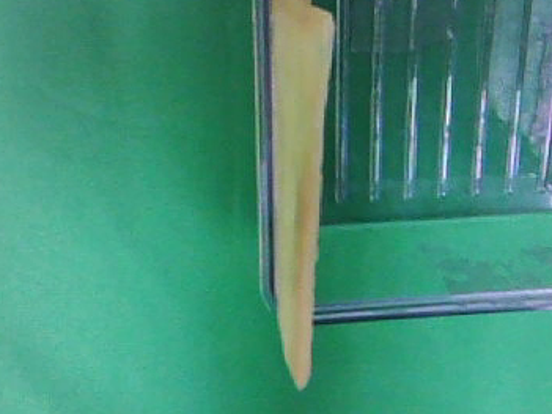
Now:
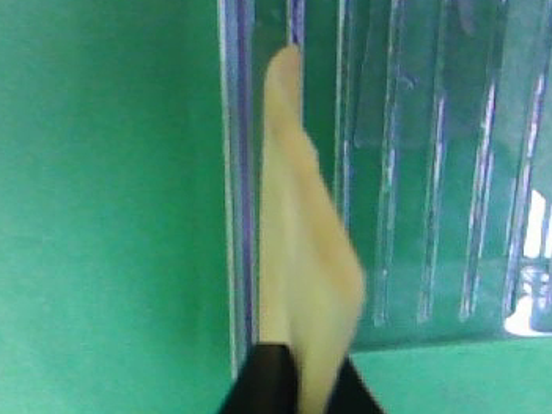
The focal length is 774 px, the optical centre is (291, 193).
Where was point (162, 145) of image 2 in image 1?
[206, 48]
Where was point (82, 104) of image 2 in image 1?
[148, 14]
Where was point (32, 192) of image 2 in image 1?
[110, 83]
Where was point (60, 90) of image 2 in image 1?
[133, 3]
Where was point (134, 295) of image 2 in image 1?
[184, 169]
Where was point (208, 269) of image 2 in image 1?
[240, 150]
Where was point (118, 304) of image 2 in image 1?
[172, 176]
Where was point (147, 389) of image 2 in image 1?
[192, 249]
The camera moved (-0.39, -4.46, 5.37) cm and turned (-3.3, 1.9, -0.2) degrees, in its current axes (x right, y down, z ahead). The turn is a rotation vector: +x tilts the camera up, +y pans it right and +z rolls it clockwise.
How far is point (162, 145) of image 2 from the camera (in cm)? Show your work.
In image 1: (206, 48)
Lens distortion: small
Corrected for the turn = (206, 48) rotated by (3.3, -1.9, 0.2) degrees = (179, 0)
Shift in y = 0 − 145 = -145 px
Pixels from centre = 0 − 193 = -193 px
Depth = (focal length × move down − pixels from centre × move ahead) ÷ shift = (774 × (-4.46) − (-193) × 5.37) ÷ (-145) = (-3452.04 − (-1036.41)) ÷ (-145) = -2415.63 ÷ (-145) = 16.7 cm
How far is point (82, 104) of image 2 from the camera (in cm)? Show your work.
In image 1: (148, 14)
Lens distortion: small
Corrected for the turn = (148, 14) rotated by (3.3, -1.9, 0.2) degrees = (120, -36)
Shift in y = -36 − 104 = -140 px
Pixels from centre = -36 − 193 = -229 px
Depth = (focal length × move down − pixels from centre × move ahead) ÷ shift = (774 × (-4.46) − (-229) × 5.37) ÷ (-140) = (-3452.04 − (-1229.73)) ÷ (-140) = -2222.31 ÷ (-140) = 15.9 cm
